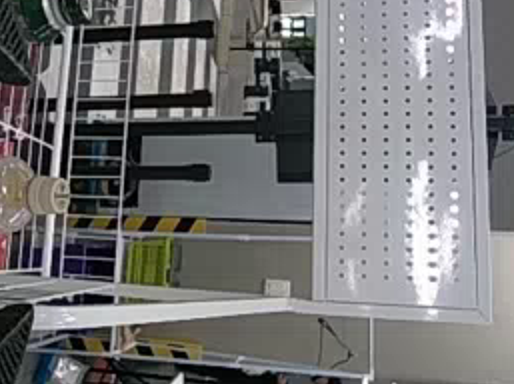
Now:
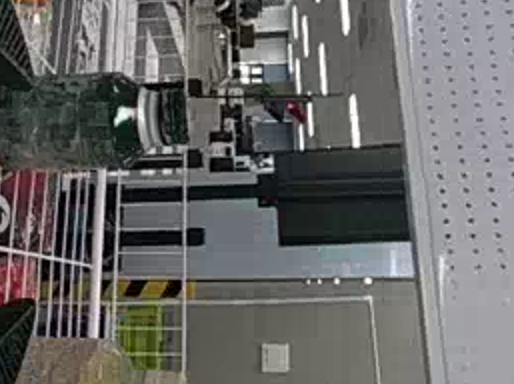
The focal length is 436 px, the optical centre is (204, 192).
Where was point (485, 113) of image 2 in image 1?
[389, 21]
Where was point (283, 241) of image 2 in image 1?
[280, 177]
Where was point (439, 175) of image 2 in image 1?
[341, 76]
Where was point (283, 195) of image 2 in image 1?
[281, 131]
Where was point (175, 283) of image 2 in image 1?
[187, 220]
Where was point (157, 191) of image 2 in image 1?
[164, 125]
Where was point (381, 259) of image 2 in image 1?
hidden
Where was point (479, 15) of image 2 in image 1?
out of view
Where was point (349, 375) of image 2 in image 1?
hidden
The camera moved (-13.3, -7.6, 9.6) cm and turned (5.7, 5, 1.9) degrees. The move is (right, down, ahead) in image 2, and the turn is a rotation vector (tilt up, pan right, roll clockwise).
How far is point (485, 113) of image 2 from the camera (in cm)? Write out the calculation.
Match in image 1: (389, 21)
Lens distortion: small
Corrected for the turn = (389, 21) rotated by (-5.7, -5, -1.9) degrees = (336, 69)
Parallax in x = 336 - 485 = -149 px
Pixels from centre = 336 - 204 = 132 px
Depth = (focal length · move right - pixels from centre · move ahead) / parallax = (436 · (-13.3) - 132 · 9.6) / (-149) = (-5798.8 - 1267.2) / (-149) = -7066 / (-149) = 47.4 cm
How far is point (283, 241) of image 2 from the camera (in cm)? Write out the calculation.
Match in image 1: (280, 177)
Lens distortion: small
Corrected for the turn = (280, 177) rotated by (-5.7, -5, -1.9) degrees = (242, 219)
Parallax in x = 242 - 283 = -41 px
Pixels from centre = 242 - 204 = 38 px
Depth = (focal length · move right - pixels from centre · move ahead) / parallax = (436 · (-13.3) - 38 · 9.6) / (-41) = (-5798.8 - 364.8) / (-41) = -6163.6 / (-41) = 150.3 cm
